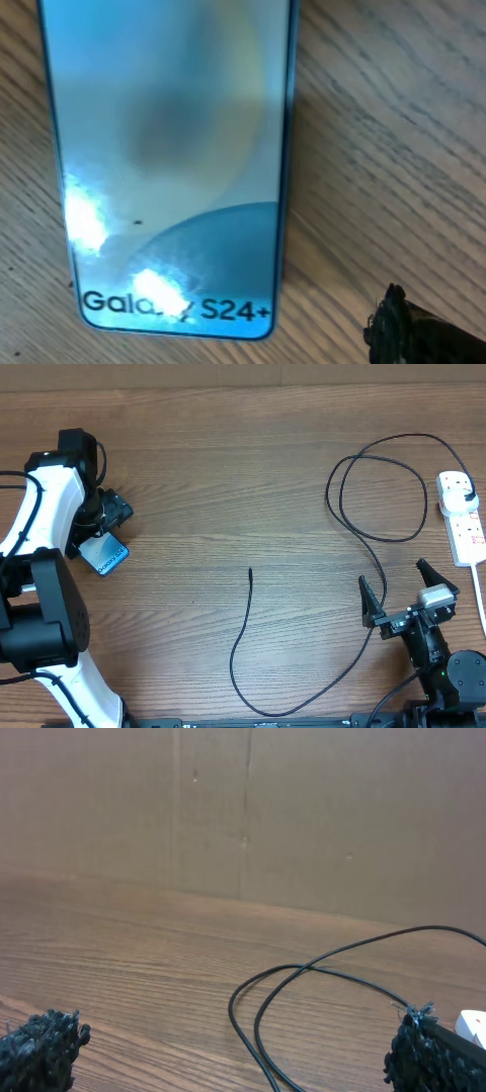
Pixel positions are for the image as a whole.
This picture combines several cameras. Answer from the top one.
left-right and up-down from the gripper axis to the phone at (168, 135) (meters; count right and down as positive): (-0.005, -0.027)
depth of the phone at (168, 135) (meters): 0.127
